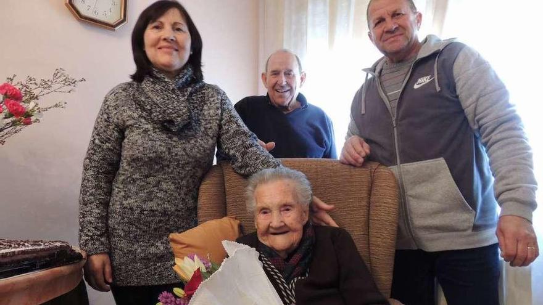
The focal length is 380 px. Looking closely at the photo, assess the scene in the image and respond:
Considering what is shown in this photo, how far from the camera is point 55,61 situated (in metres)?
1.79

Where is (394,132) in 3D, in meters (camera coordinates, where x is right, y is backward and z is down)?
(0.45, -1.38, -0.07)

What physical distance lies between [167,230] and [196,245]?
16 centimetres

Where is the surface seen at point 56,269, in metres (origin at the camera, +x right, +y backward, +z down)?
(-0.58, -1.03, 0.31)

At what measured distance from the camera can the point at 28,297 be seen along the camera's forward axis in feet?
3.13

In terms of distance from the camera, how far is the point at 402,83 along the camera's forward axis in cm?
141

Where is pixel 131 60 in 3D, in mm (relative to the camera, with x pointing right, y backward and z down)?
(-771, -2107, -507)

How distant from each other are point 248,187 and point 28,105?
95 cm

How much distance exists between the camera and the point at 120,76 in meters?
2.06

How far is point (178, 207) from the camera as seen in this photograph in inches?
51.3

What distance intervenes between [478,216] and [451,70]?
1.66 ft

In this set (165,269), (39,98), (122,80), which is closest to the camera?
(165,269)

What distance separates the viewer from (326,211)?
1.37 metres

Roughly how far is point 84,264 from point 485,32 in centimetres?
201

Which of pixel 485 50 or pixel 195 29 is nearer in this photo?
pixel 195 29

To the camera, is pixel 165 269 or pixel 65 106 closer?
pixel 165 269

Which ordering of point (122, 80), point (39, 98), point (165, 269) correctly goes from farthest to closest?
point (122, 80)
point (39, 98)
point (165, 269)

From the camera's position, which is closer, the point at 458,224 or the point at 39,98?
the point at 458,224

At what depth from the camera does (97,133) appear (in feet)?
4.07

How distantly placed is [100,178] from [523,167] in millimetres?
1300

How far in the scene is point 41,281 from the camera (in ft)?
3.20

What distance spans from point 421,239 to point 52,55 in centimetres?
178

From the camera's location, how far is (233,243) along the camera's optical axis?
1092 millimetres
